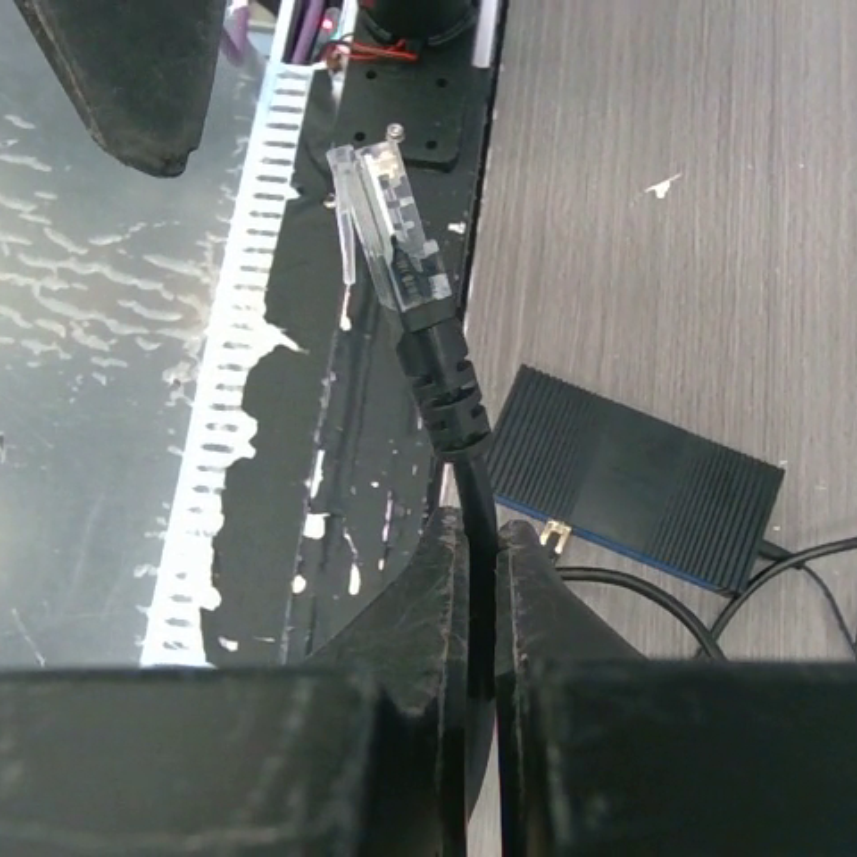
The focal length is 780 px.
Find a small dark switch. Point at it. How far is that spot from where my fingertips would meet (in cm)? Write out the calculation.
Where the fingertips would meet: at (487, 532), depth ≈ 14.9 cm
Small dark switch: at (638, 474), depth ≈ 37.3 cm
Forward = object depth − fingertip depth = 37.3 − 14.9 = 22.4 cm
Right of the fingertips ≈ 6.8 cm
Down from the fingertips ≈ -0.1 cm
Straight-line distance = √(forward² + right² + down²) = √(22.4² + 6.8² + (-0.1)²) = 23.4 cm
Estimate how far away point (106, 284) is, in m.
0.410
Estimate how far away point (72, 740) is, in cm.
3.2
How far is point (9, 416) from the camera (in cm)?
39.4
